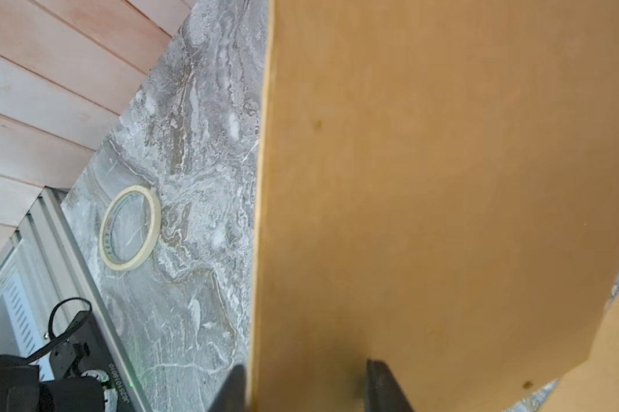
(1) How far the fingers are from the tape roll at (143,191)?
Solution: roughly 404 mm
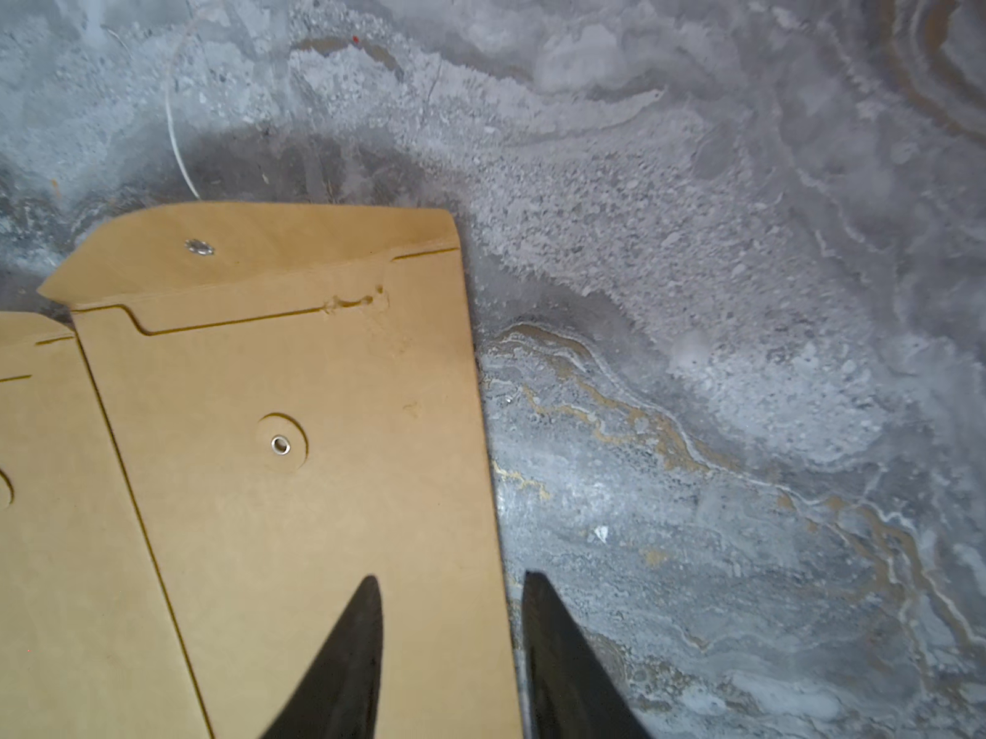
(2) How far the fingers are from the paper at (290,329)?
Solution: roughly 113 mm
